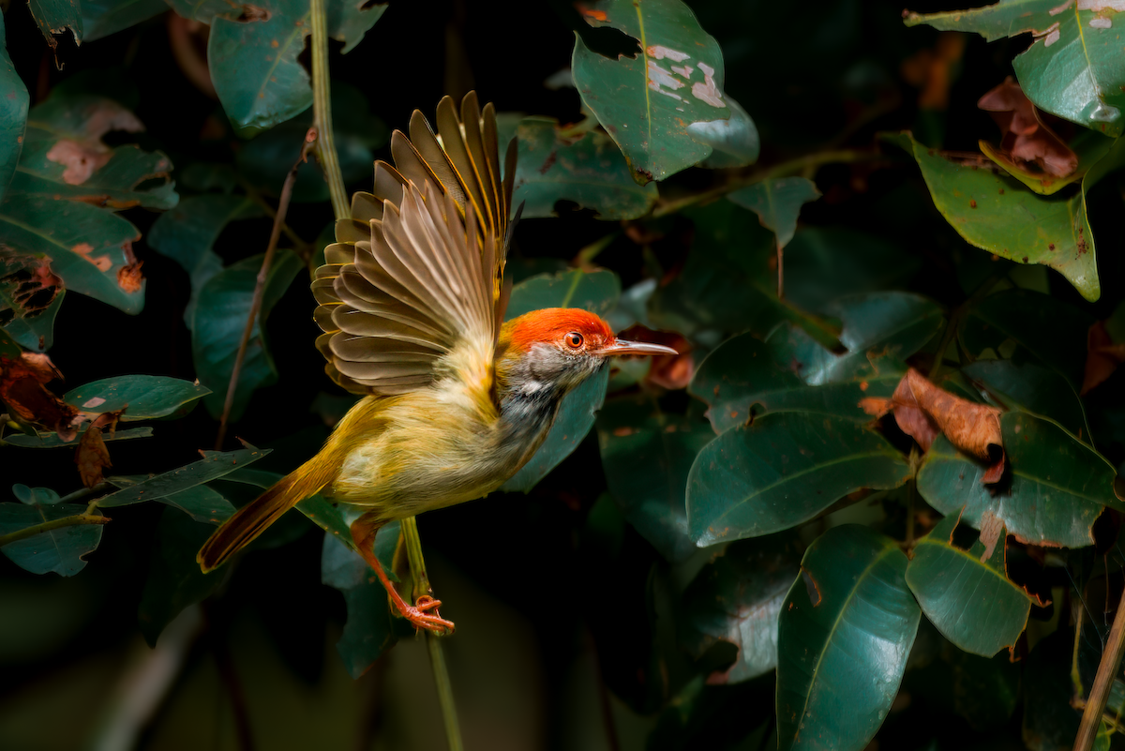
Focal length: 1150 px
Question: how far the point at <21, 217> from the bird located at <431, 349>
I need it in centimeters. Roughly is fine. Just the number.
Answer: 11

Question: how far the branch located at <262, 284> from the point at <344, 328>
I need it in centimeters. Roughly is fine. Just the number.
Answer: 6

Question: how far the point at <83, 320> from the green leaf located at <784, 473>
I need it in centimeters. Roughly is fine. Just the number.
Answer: 19

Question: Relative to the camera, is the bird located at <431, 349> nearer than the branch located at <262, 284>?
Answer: Yes

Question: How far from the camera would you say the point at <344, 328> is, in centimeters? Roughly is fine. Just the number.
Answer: 20

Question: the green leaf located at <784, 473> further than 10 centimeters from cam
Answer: Yes

